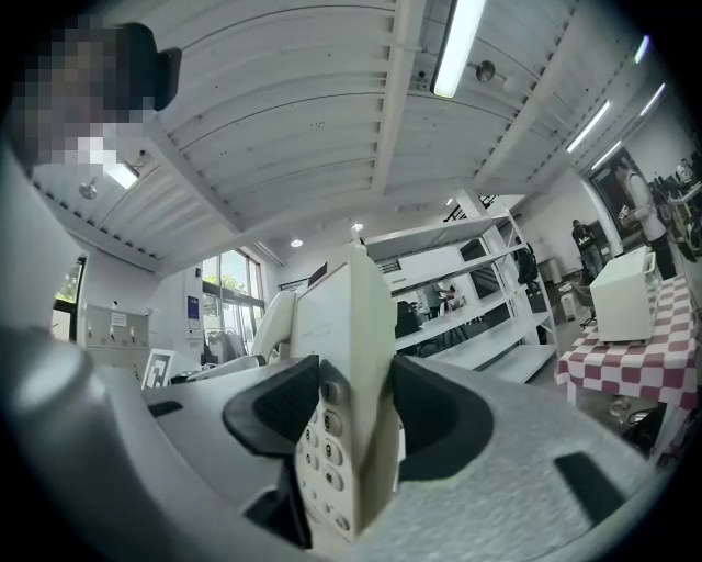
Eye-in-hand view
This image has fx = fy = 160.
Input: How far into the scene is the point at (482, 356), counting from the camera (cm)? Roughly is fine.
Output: 114
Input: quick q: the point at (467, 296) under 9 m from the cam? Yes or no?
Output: Yes
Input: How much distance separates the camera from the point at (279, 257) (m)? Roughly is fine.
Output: 8.14
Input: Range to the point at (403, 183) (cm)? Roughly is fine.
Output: 228
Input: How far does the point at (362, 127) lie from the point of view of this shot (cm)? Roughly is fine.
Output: 134
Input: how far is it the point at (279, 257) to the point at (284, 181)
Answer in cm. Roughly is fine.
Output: 705
